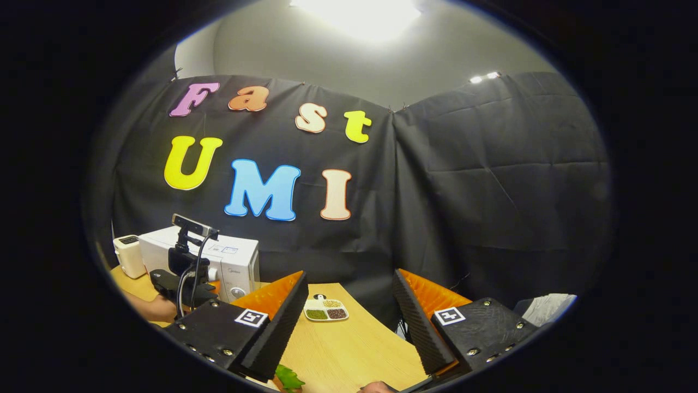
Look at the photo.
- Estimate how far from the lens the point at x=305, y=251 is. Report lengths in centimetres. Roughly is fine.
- about 80 centimetres
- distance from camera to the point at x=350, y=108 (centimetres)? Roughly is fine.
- about 99 centimetres
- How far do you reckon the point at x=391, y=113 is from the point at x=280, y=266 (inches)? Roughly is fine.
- about 52 inches
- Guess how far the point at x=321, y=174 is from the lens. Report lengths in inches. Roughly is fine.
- about 35 inches
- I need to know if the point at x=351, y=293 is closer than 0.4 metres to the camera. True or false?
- false
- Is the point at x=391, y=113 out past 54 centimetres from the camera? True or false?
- true
